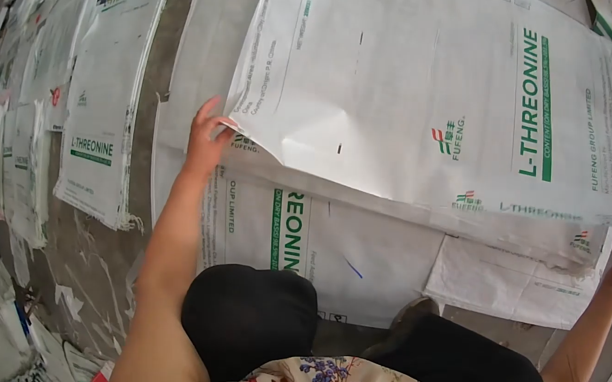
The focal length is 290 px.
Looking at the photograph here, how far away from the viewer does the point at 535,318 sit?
0.51 meters

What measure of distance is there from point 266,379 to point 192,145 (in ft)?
1.35

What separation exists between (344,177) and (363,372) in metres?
0.37

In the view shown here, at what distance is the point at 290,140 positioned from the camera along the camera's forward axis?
0.54 meters

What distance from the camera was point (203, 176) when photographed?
1.575ft

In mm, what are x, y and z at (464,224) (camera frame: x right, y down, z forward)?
(324, 67, 513)

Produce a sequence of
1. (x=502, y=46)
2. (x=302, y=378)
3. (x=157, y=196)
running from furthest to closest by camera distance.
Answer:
(x=157, y=196) → (x=502, y=46) → (x=302, y=378)

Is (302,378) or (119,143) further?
(119,143)

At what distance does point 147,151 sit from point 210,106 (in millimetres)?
403

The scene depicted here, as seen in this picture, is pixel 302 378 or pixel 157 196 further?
pixel 157 196

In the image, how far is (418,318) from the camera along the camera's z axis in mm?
564

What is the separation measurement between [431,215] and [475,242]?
0.14 metres

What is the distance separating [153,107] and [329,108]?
556 mm

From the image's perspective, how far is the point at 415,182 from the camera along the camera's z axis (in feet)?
1.75

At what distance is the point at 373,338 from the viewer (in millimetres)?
627

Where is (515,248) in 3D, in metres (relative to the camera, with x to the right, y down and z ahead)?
(0.467, 0.125, 0.499)

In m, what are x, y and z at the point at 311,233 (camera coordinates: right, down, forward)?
(0.012, 0.098, 0.651)

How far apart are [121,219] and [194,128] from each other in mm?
529

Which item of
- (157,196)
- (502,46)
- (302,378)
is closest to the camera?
(302,378)

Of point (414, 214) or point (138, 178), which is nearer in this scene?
point (414, 214)

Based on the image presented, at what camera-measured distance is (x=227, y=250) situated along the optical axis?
0.72m

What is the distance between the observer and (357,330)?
64.3 centimetres

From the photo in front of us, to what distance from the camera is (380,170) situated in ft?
1.80
